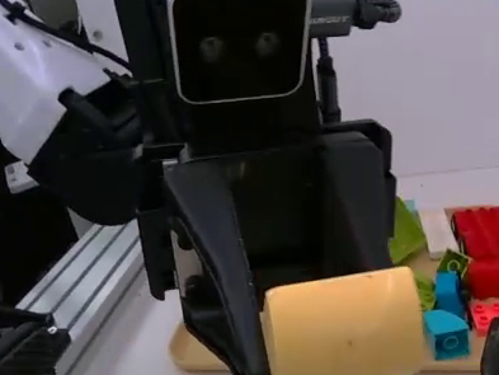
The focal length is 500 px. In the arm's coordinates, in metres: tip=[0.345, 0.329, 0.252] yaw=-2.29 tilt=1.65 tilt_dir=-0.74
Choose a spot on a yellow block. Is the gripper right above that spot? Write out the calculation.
Yellow block: at (348, 334)
Going straight down, the gripper lands at: (270, 367)
Offset right in the picture ≈ 0.016 m
Offset up in the picture ≈ 0.005 m
Picture right, in the arm's axes = (cos(yaw), sin(yaw)) = (cos(-2.29), sin(-2.29)) = (-0.659, -0.752)
Picture up, in the arm's axes = (-sin(yaw), cos(yaw)) = (0.752, -0.659)
Move = offset right * picture right + offset up * picture up = 0.016 * (-0.659, -0.752) + 0.005 * (0.752, -0.659) = (-0.007, -0.015) m
Target = tip + move = (0.345, 0.329) + (-0.007, -0.015) = (0.338, 0.314) m
Length of the move = sqrt((-0.007)^2 + (-0.015)^2) = 0.017 m
Lined up (within 0.02 m)? 0.017 < 0.02, so yes
